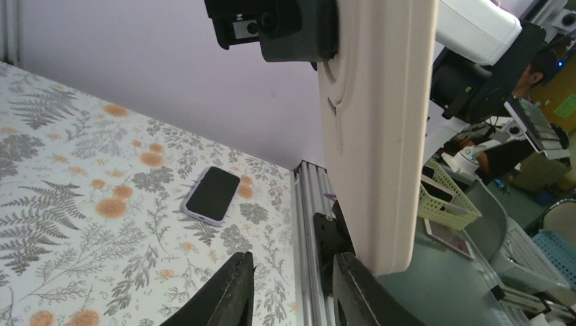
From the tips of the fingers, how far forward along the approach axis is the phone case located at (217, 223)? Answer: 349 millimetres.
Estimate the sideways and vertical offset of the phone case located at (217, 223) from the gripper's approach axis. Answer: 133 millimetres left / 244 millimetres down.
